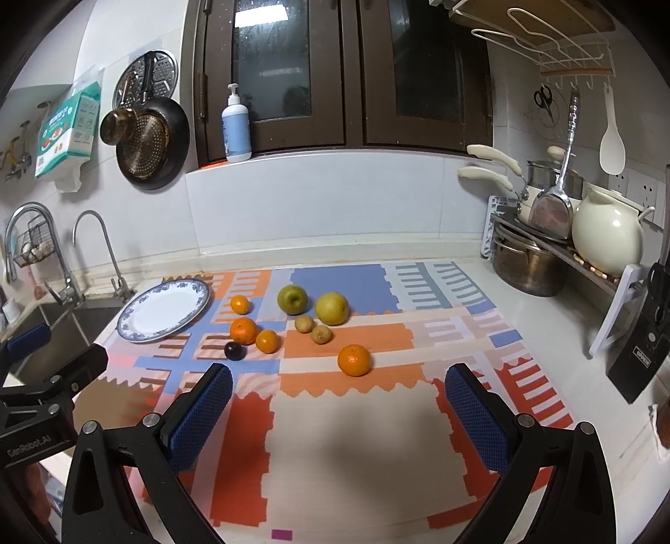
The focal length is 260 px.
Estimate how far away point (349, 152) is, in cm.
48.0
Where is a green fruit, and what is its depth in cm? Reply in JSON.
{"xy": [292, 299], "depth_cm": 39.6}
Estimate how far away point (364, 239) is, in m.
0.572
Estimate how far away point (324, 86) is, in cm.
45.1
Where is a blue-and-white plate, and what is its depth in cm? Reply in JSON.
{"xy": [171, 304], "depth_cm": 44.2}
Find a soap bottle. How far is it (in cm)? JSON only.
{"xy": [235, 116], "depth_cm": 41.8}
